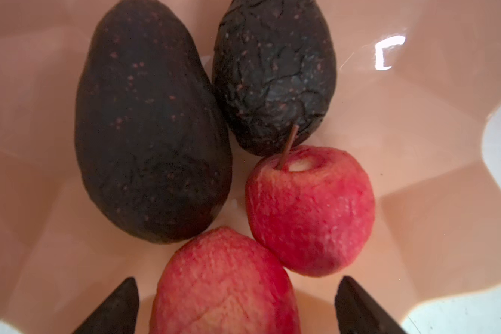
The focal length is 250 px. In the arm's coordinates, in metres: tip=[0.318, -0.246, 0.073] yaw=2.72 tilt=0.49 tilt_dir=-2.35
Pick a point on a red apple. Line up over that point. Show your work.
Red apple: at (224, 327)
Going straight down, the gripper lands at: (233, 296)
Gap right in the image ≈ -0.005 m
Gap up in the image ≈ -0.002 m
Image right, in the arm's axes = (cos(yaw), sin(yaw)) = (cos(2.72), sin(2.72)) = (-0.912, 0.409)
Image up, in the arm's axes = (-sin(yaw), cos(yaw)) = (-0.409, -0.912)
Move = gap right × image right + gap up × image up = -0.005 × (-0.912, 0.409) + (-0.002) × (-0.409, -0.912) = (0.005, 0.000) m
New position = tip + move = (0.318, -0.246) + (0.005, 0.000) = (0.323, -0.246) m
Length of the move = √(0.005² + 0.000²) = 0.005 m
Lined up before moving (within 0.02 m)? 0.005 < 0.02, so yes
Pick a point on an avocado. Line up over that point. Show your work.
Avocado: at (149, 128)
Going straight down, the gripper lands at: (233, 296)
Gap right in the image ≈ -0.030 m
Gap up in the image ≈ 0.059 m
Image right, in the arm's axes = (cos(yaw), sin(yaw)) = (cos(2.72), sin(2.72)) = (-0.912, 0.409)
Image up, in the arm's axes = (-sin(yaw), cos(yaw)) = (-0.409, -0.912)
Move = gap right × image right + gap up × image up = -0.030 × (-0.912, 0.409) + 0.059 × (-0.409, -0.912) = (0.003, -0.066) m
New position = tip + move = (0.318, -0.246) + (0.003, -0.066) = (0.321, -0.312) m
Length of the move = √(0.003² + (-0.066)²) = 0.066 m
Lined up before moving (within 0.02 m)? 0.066 ≥ 0.02, so no
